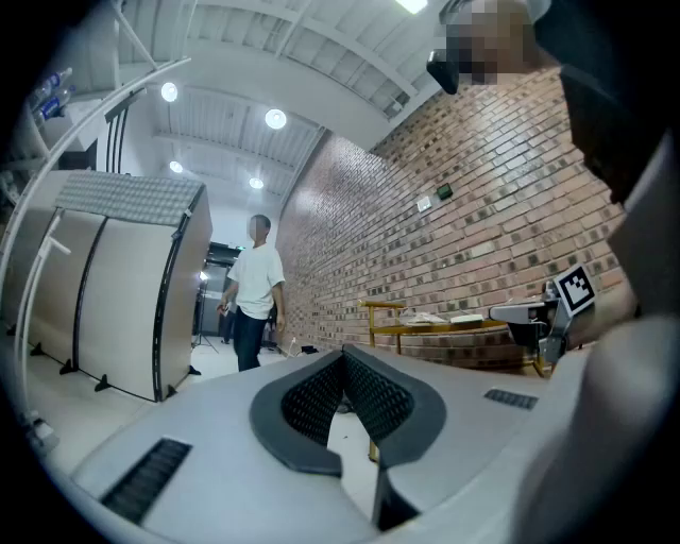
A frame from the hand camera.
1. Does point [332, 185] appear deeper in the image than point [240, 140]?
No.
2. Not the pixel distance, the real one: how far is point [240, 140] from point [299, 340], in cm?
Around 597 cm, point to point.
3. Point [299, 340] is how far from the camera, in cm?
Depth: 233 cm.
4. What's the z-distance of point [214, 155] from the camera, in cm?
I'd say 392 cm.
